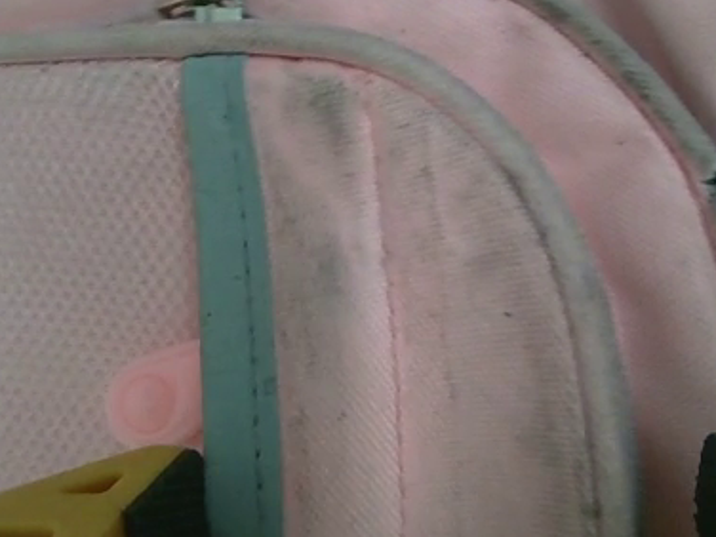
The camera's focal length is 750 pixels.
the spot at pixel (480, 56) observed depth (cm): 10.8
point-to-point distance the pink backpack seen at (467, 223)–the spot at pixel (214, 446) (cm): 4.3
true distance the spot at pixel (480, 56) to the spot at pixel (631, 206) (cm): 3.1
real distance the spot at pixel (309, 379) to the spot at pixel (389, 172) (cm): 3.0
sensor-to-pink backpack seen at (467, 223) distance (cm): 10.2
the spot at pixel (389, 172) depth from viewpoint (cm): 10.3
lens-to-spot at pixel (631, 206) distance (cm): 10.5
